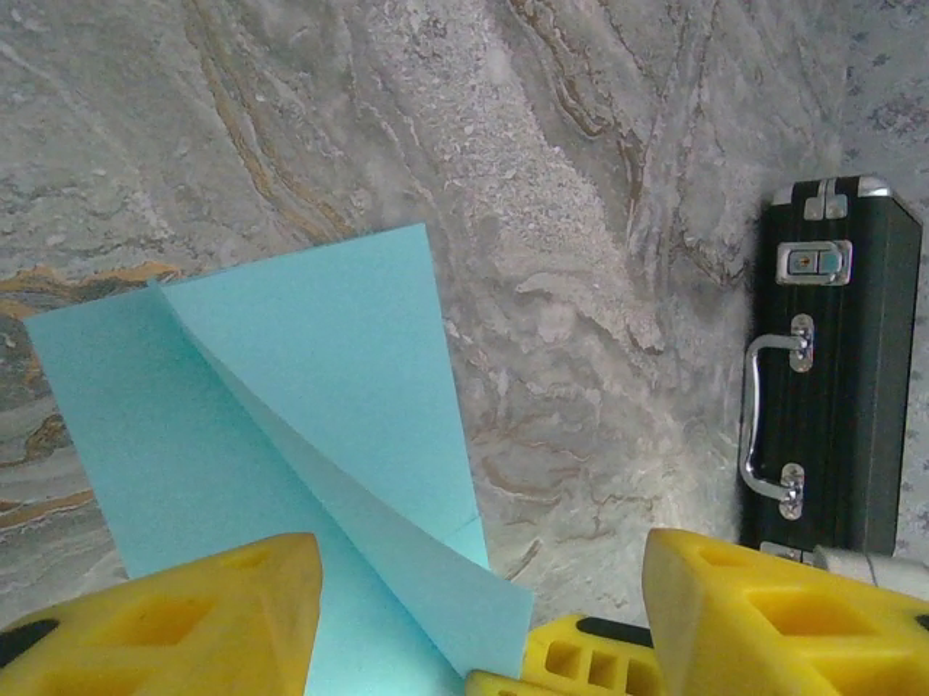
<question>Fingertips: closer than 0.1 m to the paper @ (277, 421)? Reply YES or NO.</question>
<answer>YES</answer>
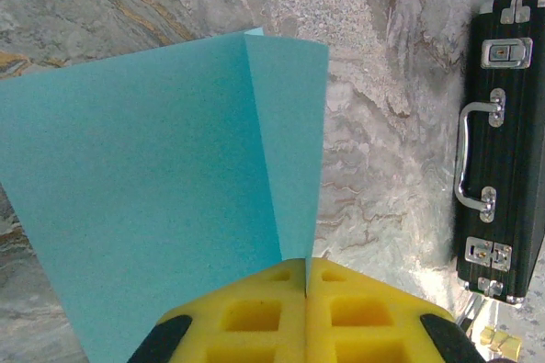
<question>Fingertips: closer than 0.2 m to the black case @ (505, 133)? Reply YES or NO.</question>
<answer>NO</answer>
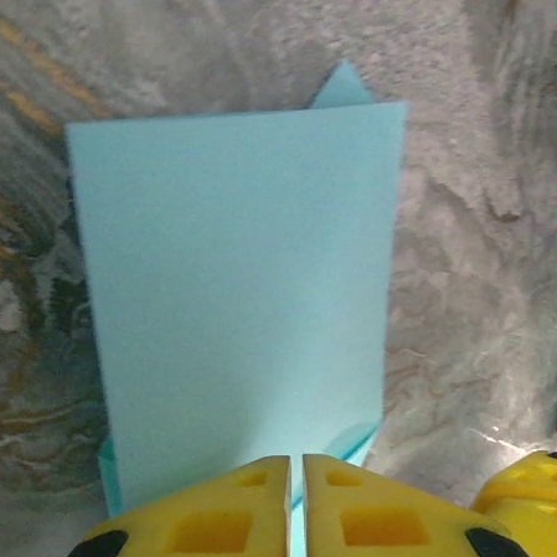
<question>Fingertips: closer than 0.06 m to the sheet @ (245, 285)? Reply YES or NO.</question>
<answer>YES</answer>
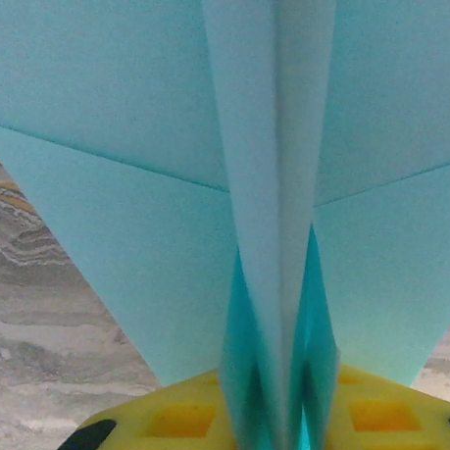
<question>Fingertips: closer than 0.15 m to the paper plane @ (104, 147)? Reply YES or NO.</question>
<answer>YES</answer>
